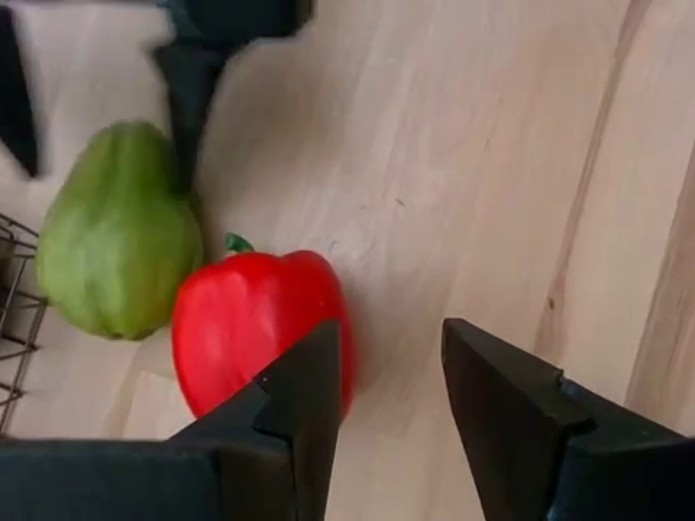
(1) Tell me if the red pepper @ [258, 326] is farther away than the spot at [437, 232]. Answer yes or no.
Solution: No.
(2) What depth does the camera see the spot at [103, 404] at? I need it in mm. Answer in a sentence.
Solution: From the lens, the spot at [103, 404] is about 246 mm away.
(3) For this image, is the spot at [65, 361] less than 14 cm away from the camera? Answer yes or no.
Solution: No.
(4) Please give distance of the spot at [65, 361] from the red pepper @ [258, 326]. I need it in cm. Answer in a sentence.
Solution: The red pepper @ [258, 326] lies at a distance from the spot at [65, 361] of about 14 cm.
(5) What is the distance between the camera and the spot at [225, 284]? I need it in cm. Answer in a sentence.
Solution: Measured from the camera, the spot at [225, 284] is 18 cm away.
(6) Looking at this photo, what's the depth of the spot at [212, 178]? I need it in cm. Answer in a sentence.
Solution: The estimated depth of the spot at [212, 178] from the camera is 25 cm.
